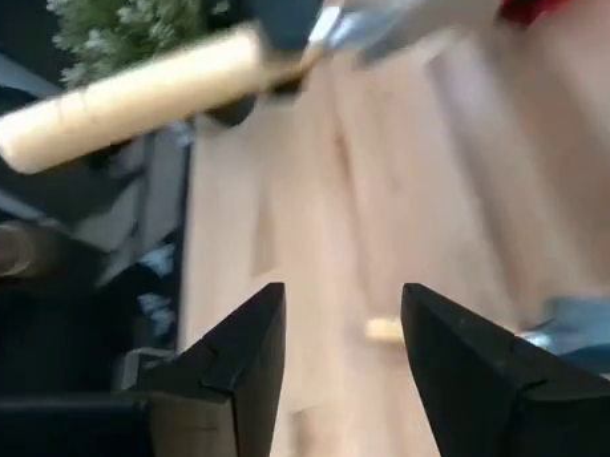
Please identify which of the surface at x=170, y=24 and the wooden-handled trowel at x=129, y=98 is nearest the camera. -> the wooden-handled trowel at x=129, y=98
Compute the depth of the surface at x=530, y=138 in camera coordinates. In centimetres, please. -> 29.2 cm
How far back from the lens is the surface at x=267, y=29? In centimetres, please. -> 11.4 cm
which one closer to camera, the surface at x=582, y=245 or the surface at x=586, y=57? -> the surface at x=582, y=245
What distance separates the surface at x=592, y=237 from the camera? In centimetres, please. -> 24.6 cm
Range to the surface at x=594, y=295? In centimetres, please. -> 23.4 cm
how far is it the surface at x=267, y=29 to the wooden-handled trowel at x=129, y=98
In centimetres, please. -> 4.1 cm
